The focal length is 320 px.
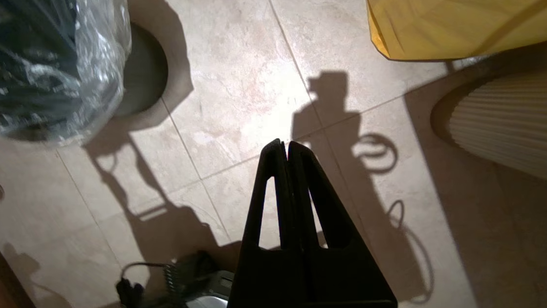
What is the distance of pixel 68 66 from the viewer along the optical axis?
0.433 metres

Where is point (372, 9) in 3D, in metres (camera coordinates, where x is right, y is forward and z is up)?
(0.184, 0.601, 0.268)

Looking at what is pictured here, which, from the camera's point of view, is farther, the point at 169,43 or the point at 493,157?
the point at 169,43

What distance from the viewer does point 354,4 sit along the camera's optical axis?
0.640 metres

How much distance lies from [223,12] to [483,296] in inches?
33.88

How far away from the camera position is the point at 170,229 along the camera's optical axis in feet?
2.514

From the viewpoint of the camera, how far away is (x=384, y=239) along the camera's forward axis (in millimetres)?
725

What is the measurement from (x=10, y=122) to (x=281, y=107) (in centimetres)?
47.0

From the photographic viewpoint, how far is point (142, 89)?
0.610m

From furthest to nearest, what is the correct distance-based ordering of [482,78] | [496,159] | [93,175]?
1. [93,175]
2. [482,78]
3. [496,159]

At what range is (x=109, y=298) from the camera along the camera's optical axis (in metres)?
0.820

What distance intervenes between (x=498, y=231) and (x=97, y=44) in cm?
83.6

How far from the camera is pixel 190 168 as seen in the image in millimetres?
734

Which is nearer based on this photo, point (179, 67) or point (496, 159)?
point (496, 159)

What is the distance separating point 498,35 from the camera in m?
0.413

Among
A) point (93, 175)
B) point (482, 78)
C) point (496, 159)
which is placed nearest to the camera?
point (496, 159)

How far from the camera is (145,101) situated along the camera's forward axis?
0.657 meters

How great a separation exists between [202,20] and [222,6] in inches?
1.99

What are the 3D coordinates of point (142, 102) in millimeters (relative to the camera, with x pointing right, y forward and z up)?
(-270, 646, 105)

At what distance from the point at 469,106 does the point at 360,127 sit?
20.6 centimetres

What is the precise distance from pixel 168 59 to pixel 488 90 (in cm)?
61.2

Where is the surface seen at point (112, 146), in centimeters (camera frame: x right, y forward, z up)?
(-38.4, 74.2, 1.7)

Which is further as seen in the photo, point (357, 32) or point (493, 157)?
point (357, 32)
